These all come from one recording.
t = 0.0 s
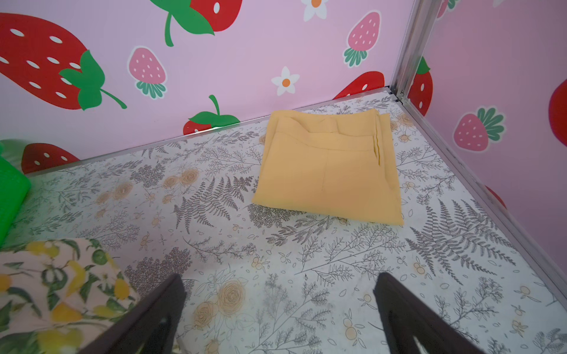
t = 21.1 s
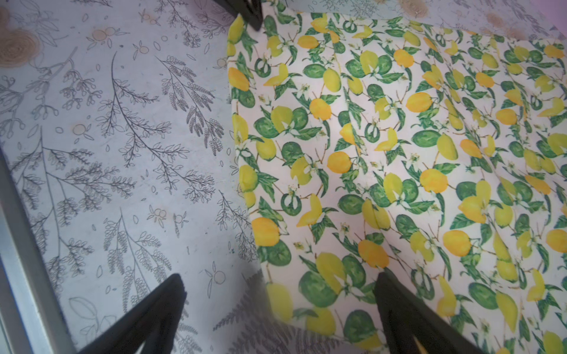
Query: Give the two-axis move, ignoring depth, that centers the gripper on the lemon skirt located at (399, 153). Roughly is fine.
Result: right 115 mm, up 18 mm
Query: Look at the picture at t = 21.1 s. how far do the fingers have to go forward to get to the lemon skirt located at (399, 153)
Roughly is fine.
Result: 120 mm
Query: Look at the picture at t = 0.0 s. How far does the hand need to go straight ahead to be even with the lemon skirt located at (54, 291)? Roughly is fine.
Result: 28 mm
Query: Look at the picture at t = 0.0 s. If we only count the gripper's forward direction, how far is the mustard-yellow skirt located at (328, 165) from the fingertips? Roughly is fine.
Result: 261 mm
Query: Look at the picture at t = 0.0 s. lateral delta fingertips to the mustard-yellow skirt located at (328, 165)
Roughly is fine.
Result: right 83 mm
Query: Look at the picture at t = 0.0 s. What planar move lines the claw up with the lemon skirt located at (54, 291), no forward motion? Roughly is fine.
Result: left 163 mm, down 47 mm
